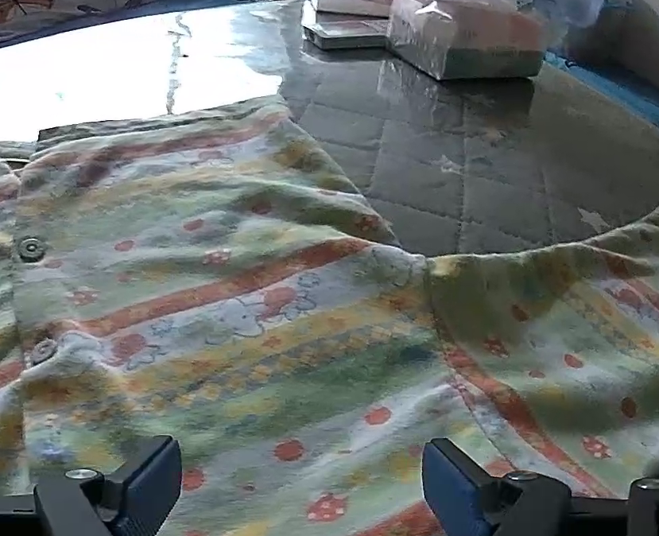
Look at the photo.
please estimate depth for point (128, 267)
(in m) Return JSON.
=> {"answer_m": 0.257}
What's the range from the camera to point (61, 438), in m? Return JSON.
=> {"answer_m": 0.181}
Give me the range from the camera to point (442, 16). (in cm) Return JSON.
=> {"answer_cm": 45.0}
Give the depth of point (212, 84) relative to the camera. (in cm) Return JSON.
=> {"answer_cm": 42.6}
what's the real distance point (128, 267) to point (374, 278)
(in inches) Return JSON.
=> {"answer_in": 4.3}
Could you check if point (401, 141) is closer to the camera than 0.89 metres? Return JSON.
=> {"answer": true}
